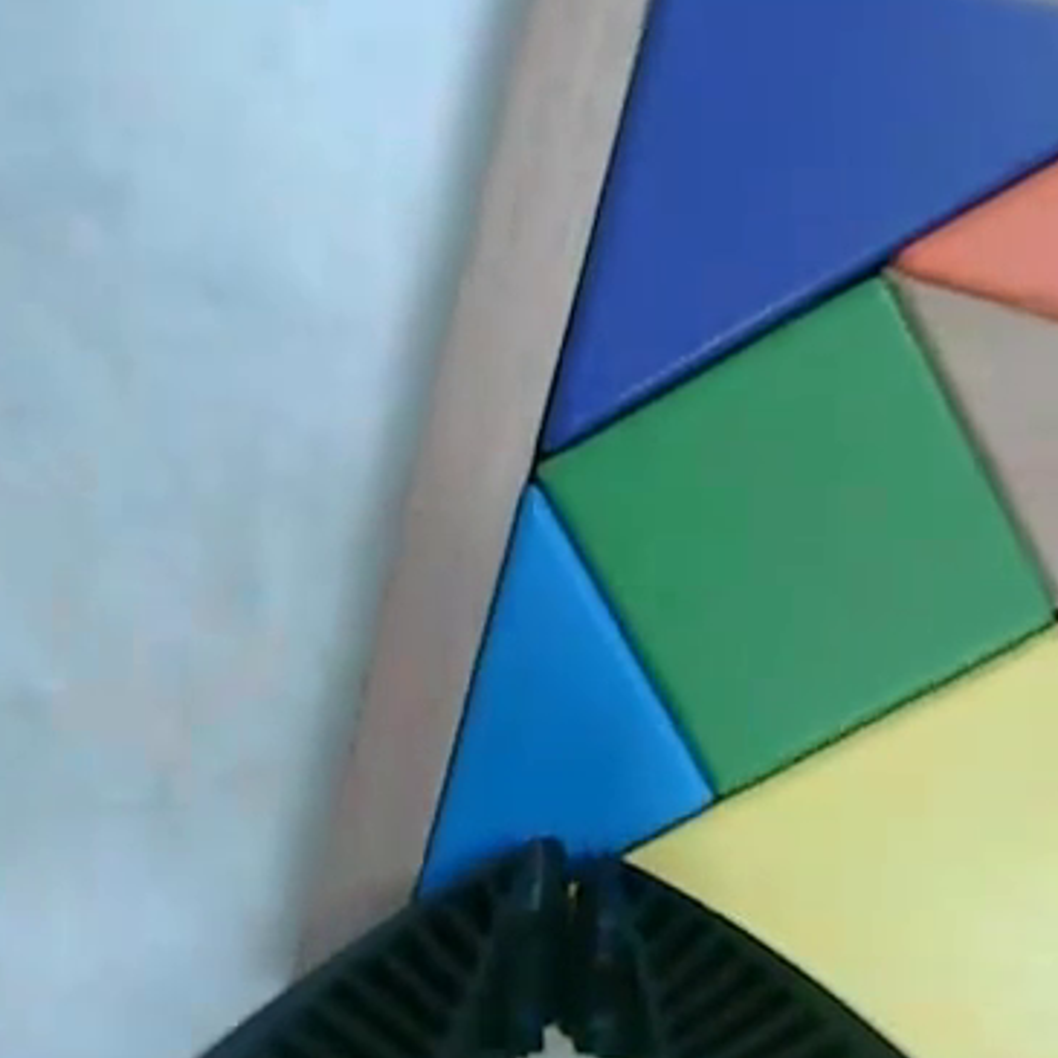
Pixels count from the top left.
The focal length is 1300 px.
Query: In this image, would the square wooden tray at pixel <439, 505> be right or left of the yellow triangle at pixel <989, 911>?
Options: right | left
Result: left
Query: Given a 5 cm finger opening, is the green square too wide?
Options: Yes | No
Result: No
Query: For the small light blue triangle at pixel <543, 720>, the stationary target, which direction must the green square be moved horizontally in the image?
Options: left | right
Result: left
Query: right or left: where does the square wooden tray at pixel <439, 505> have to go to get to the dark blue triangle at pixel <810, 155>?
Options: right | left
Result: right
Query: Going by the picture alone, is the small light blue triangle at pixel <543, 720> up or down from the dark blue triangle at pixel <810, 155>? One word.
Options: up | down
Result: down
